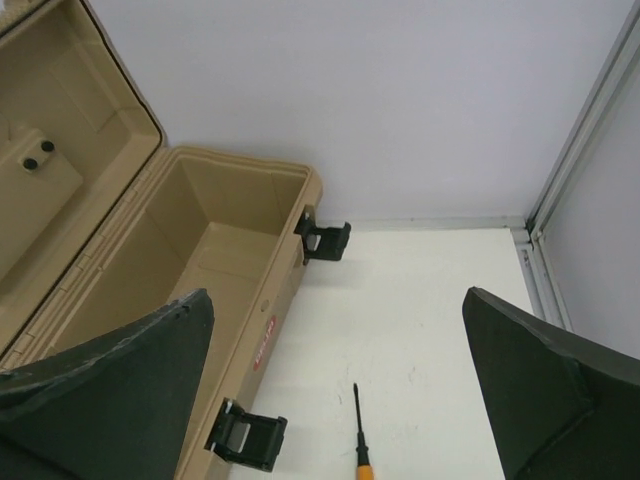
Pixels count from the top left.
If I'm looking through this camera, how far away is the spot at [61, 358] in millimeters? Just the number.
90
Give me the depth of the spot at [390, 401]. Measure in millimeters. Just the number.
575
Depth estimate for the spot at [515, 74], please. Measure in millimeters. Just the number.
521
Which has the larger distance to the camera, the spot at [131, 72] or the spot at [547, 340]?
spot at [131, 72]
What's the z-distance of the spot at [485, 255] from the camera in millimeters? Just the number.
698
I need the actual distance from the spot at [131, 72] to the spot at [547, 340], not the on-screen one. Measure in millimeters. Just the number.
604
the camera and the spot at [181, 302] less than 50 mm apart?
No.
